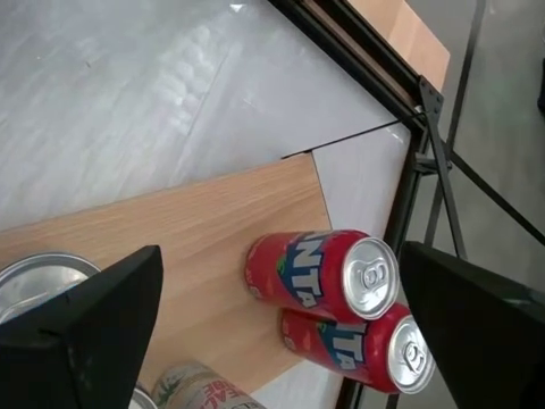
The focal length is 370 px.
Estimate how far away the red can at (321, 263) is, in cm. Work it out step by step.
Actual size ≈ 5.9 cm
Opposite edges: (321, 232), (321, 316)
Apparent size = 316 − 232 = 84 px
Distance from the camera = focal length × actual size / apparent size = 370 × 5.9 / 84 = 26.0 cm
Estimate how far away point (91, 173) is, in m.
0.318
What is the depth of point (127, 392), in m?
0.081
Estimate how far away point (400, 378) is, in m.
0.255
